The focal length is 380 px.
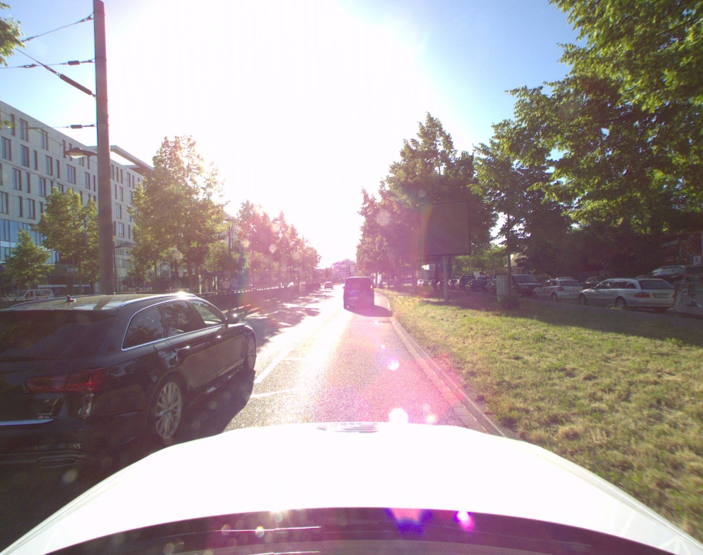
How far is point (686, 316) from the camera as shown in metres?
12.5

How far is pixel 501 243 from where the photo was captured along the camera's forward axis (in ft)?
55.3

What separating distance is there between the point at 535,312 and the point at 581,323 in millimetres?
3362

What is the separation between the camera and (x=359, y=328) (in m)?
12.6

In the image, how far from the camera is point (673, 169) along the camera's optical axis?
7.31m

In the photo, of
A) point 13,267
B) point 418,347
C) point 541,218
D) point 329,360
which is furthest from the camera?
point 13,267

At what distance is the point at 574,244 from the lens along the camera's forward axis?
33706 millimetres

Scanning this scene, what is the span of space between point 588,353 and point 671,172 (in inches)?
130

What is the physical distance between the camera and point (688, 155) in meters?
7.08

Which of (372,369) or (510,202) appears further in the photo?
(510,202)

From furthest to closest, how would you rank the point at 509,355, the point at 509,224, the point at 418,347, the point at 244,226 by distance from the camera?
the point at 244,226 → the point at 509,224 → the point at 418,347 → the point at 509,355

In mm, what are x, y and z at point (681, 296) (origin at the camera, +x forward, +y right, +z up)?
(12645, 10848, -635)

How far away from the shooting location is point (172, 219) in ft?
45.7

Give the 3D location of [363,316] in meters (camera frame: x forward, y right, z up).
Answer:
(17.02, 0.55, -1.73)

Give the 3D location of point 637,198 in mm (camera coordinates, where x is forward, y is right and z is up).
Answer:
(7482, 5575, 1516)

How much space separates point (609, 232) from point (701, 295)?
66.8 ft

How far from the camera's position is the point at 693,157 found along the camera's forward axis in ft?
22.8

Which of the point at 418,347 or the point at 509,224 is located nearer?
the point at 418,347

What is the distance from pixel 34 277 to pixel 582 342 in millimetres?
42526

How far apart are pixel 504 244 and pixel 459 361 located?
11912mm

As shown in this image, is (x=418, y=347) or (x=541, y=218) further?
(x=541, y=218)

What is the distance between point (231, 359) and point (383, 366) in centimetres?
279

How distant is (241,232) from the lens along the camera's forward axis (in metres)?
24.5
